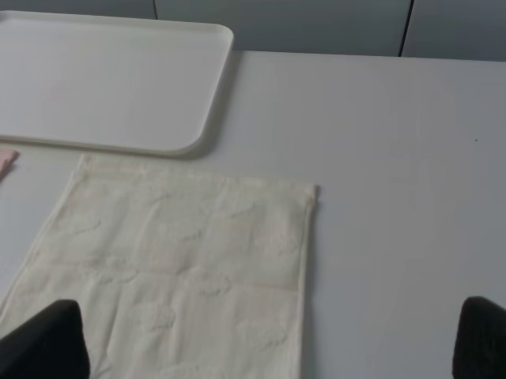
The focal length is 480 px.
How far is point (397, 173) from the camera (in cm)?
50.7
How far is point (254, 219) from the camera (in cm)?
46.6
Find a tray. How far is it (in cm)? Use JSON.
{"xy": [119, 79], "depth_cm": 62.1}
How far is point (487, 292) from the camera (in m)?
0.411
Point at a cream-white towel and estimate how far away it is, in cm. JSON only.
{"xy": [183, 269], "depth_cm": 42.8}
